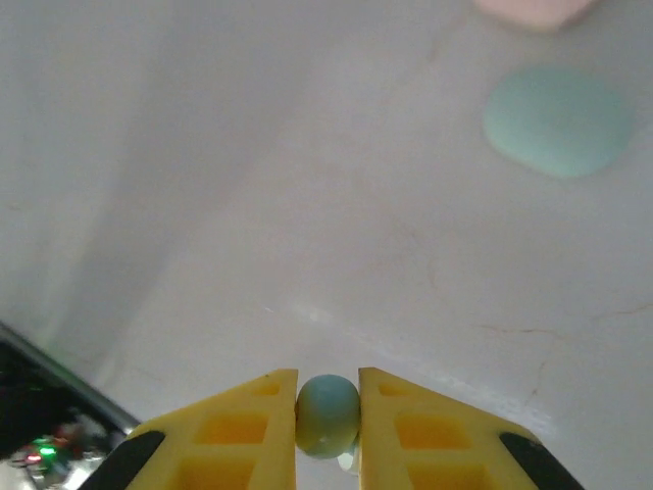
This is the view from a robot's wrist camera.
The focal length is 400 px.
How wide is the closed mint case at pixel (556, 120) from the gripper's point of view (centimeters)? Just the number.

6.6

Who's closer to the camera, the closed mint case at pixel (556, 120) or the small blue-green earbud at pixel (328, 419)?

small blue-green earbud

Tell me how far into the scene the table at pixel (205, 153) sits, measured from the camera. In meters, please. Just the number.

0.289

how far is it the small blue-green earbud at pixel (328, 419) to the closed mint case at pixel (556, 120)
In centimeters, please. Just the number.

18.6

